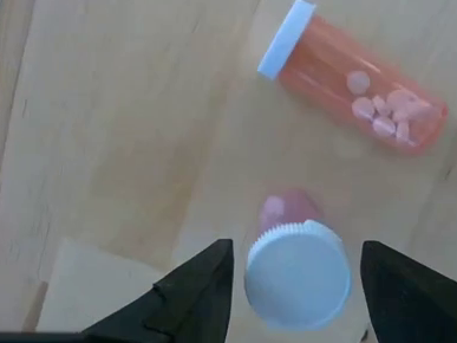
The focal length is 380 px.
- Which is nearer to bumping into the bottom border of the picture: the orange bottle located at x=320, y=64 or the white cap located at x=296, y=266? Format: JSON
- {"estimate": "the white cap"}
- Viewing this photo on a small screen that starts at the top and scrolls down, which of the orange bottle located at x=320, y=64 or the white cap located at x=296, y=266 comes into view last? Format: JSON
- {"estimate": "the white cap"}
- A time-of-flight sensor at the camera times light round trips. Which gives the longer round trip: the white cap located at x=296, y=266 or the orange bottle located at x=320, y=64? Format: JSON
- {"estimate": "the orange bottle"}
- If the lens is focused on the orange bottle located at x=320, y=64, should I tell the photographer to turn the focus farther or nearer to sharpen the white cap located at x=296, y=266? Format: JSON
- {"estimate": "nearer"}
